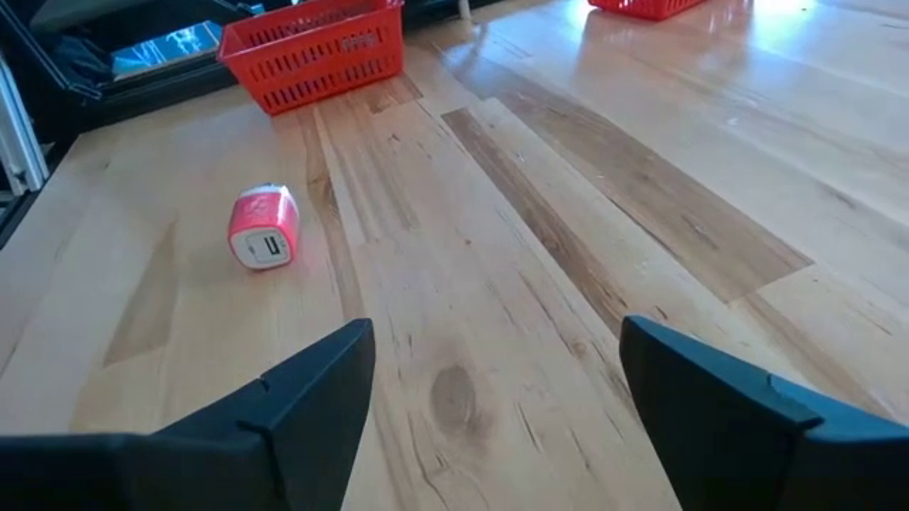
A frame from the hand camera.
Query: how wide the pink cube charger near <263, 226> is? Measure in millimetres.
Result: I'd put it at 32 millimetres.
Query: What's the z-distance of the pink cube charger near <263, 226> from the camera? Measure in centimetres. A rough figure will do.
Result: Close to 23 centimetres.
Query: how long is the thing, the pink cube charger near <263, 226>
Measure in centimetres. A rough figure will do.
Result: Estimated 5 centimetres.
